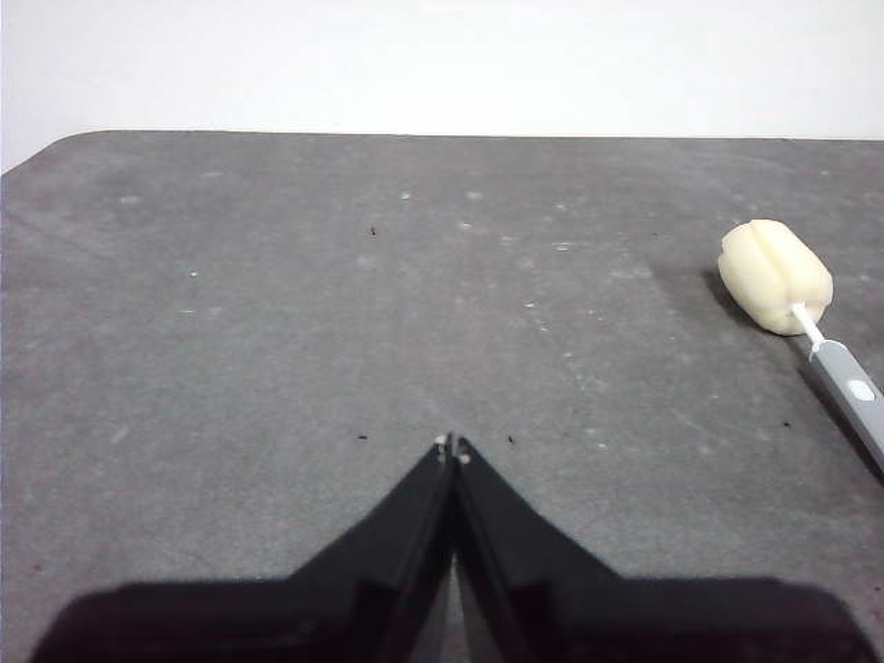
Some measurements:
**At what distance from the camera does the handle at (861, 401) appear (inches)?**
12.4 inches.

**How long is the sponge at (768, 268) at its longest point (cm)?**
7.5 centimeters.

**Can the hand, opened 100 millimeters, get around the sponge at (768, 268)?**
Yes.

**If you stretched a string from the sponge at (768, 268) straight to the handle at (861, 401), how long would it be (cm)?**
10.0 centimeters.

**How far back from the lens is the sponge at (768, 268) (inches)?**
15.0 inches.

